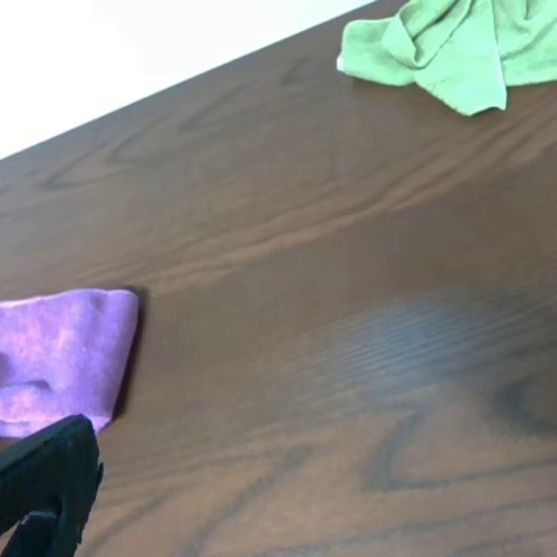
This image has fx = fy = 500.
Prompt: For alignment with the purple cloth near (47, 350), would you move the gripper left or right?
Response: Left

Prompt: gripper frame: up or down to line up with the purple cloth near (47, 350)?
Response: Down

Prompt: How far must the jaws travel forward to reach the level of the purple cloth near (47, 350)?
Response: Around 28.3cm

